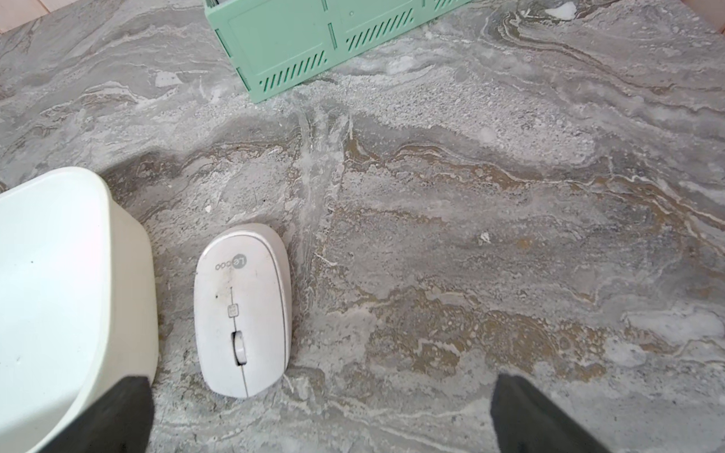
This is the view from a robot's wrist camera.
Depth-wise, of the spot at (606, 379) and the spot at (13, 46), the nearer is the spot at (606, 379).
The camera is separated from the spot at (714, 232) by 22.7 centimetres.
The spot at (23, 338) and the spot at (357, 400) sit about 25.0 centimetres from each other.
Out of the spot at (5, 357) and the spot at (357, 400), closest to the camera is the spot at (357, 400).
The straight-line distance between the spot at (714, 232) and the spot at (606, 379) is 9.9 centimetres.
